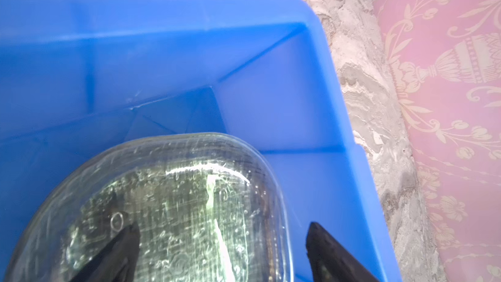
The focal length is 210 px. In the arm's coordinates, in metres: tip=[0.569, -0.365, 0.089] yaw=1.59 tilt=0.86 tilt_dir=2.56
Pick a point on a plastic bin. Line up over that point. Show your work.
Plastic bin: pixel (122, 6)
Going straight down, the gripper lands at: (197, 220)
Offset right in the picture ≈ -0.053 m
Offset up in the picture ≈ 0.067 m
Picture right, in the arm's axes = (cos(yaw), sin(yaw)) = (cos(1.59), sin(1.59)) = (-0.019, 1.000)
Picture up, in the arm's axes = (-sin(yaw), cos(yaw)) = (-1.000, -0.019)
Move = offset right × picture right + offset up × picture up = -0.053 × (-0.019, 1.000) + 0.067 × (-1.000, -0.019) = (-0.066, -0.054) m
Goal = tip + move = (0.569, -0.365) + (-0.066, -0.054) = (0.503, -0.419) m
Distance to move = √((-0.066)² + (-0.054)²) = 0.085 m
Lined up before moving (within 0.02 m)? 0.085 ≥ 0.02, so no
